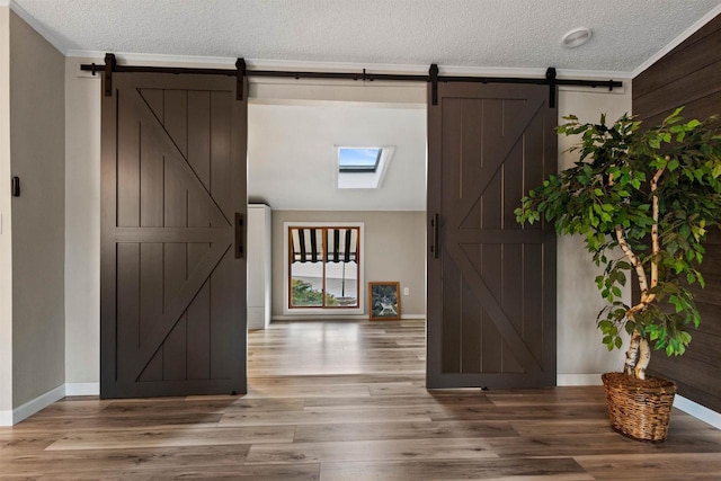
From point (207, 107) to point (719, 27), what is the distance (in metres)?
3.17

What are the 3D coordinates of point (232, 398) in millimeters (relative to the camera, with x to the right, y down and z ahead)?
(-870, 1073, 2668)

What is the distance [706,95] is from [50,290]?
426 centimetres

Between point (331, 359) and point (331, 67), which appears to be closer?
point (331, 67)

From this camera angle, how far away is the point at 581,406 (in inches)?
100.0

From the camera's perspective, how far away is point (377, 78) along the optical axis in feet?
9.24

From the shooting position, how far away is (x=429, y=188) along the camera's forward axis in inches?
111

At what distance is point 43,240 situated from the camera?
2.48 m

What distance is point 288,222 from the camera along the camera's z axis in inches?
237

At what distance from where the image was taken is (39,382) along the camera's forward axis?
2.45 m

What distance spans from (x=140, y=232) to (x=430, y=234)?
6.63ft

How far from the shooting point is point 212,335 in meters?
2.73

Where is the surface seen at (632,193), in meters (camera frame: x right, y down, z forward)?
(1.66, -0.29, 2.39)

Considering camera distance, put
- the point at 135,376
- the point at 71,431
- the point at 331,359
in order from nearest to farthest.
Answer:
the point at 71,431, the point at 135,376, the point at 331,359

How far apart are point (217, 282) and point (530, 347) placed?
2289mm

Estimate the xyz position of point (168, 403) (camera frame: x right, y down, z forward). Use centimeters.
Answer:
(-126, 107, 257)

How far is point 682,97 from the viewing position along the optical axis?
2.51 meters

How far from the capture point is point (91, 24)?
2.37 metres

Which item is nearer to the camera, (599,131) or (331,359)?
(599,131)

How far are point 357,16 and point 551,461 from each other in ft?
8.47

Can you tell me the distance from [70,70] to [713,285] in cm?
431

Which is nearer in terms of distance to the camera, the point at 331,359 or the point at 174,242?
the point at 174,242

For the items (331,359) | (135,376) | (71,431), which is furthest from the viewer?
(331,359)
